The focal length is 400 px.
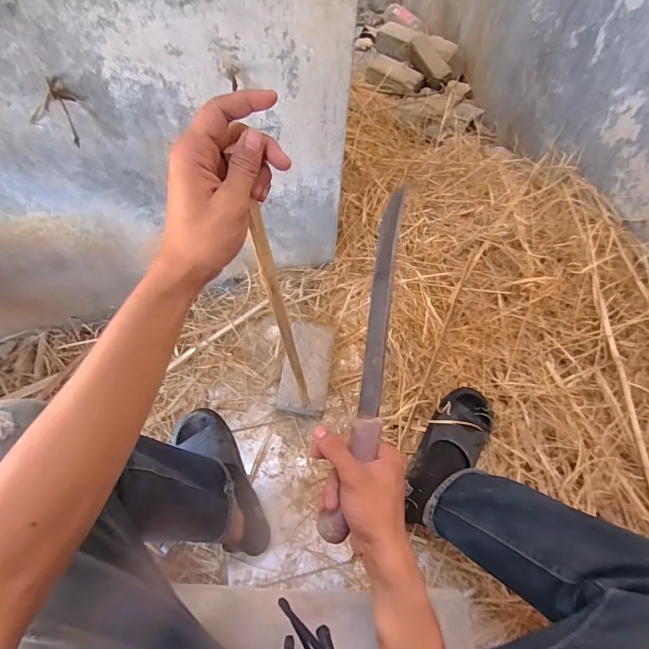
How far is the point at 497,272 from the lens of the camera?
1027mm

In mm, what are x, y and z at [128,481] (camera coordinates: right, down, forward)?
(-235, 188, 481)

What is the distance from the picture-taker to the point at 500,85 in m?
1.327

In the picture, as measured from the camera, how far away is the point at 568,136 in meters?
1.096

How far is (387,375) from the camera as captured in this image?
3.057 feet

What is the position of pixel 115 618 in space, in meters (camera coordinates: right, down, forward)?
(-0.194, 0.272, 0.372)

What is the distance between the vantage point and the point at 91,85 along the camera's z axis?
0.569m

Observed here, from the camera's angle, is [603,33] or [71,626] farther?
[603,33]

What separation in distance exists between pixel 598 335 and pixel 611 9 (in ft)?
2.472

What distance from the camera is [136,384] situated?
1.017 ft

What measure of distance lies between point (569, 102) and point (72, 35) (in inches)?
45.56

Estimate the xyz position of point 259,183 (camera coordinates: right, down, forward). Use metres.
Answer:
(-0.054, -0.118, 0.336)

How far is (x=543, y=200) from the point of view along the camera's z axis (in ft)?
3.536

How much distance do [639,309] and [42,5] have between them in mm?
1177

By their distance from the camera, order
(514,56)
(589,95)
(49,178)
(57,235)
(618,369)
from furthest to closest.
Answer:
(514,56) > (589,95) > (618,369) > (57,235) > (49,178)

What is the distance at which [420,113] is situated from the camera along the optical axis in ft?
4.262

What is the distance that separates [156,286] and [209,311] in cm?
72.9

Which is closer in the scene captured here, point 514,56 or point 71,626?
point 71,626

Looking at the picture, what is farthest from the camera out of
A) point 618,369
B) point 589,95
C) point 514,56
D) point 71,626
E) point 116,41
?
point 514,56

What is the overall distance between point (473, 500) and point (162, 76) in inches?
31.21

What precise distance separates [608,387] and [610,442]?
0.116 metres

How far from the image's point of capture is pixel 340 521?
400 millimetres

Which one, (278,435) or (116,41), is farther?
(278,435)
